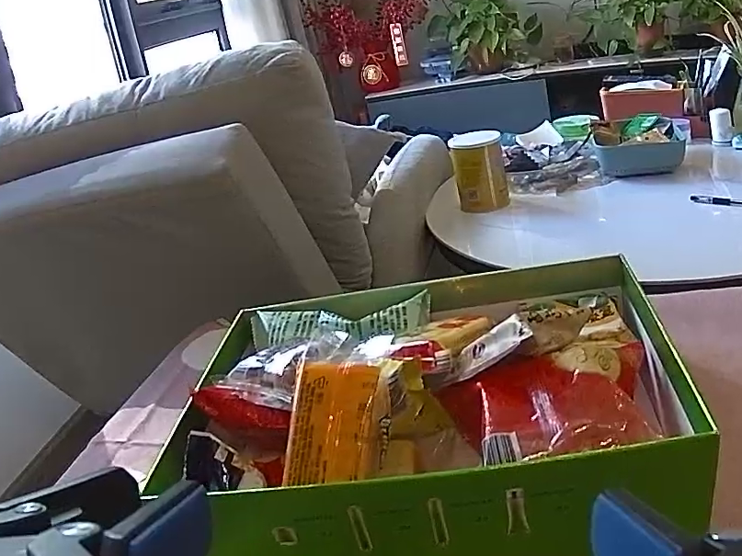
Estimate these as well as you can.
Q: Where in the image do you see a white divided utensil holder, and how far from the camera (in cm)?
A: This photo doesn't show any white divided utensil holder.
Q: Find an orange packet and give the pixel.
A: (340, 424)
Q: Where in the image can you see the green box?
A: (450, 529)
